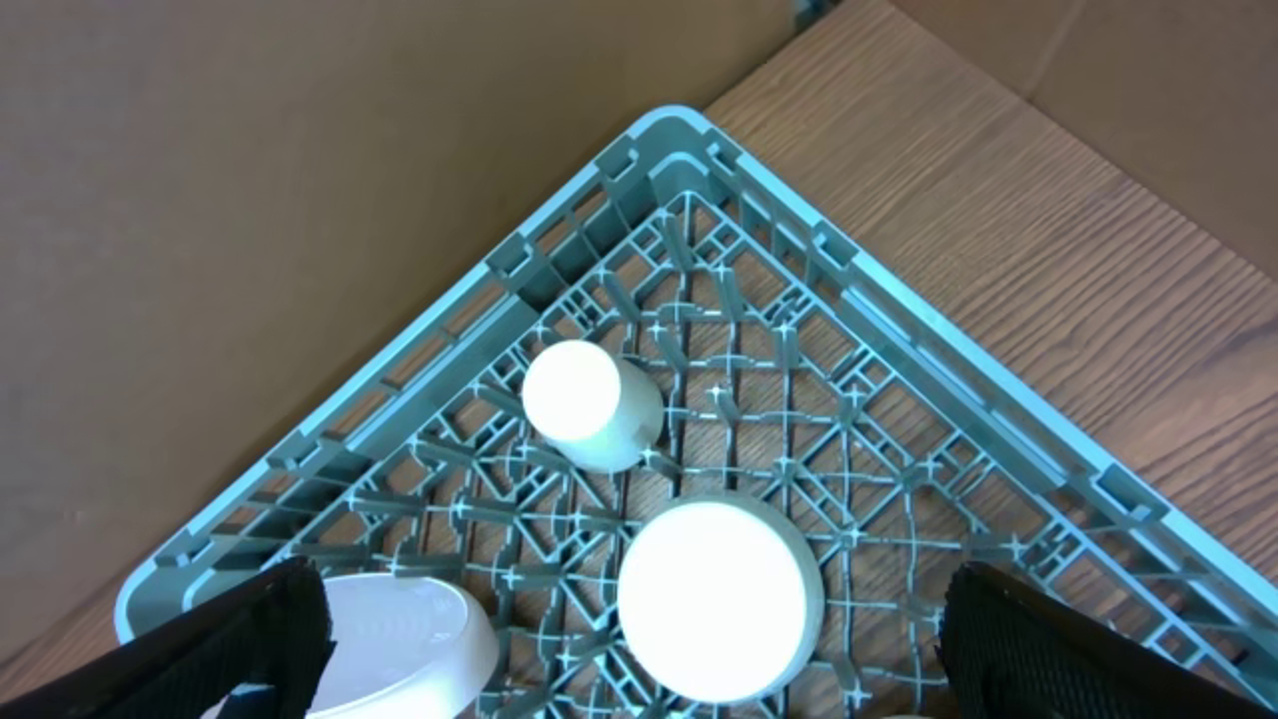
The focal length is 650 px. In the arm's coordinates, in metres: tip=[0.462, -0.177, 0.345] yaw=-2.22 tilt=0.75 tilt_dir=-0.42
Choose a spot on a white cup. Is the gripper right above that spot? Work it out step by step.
White cup: pixel (592, 398)
Going straight down, the gripper lands at: (737, 567)
Error right in the image ~ -0.075 m
Error up in the image ~ 0.089 m
Image right, in the arm's axes = (cos(yaw), sin(yaw)) = (cos(-2.22), sin(-2.22)) = (-0.605, -0.797)
Image up, in the arm's axes = (-sin(yaw), cos(yaw)) = (0.797, -0.605)
Move = error right * image right + error up * image up = -0.075 * (-0.605, -0.797) + 0.089 * (0.797, -0.605) = (0.116, 0.006) m
New position = tip + move = (0.462, -0.177) + (0.116, 0.006) = (0.578, -0.171) m
Distance to move = sqrt(0.116**2 + 0.006**2) = 0.116 m
Lined up (within 0.02 m)? 0.116 >= 0.02, so no
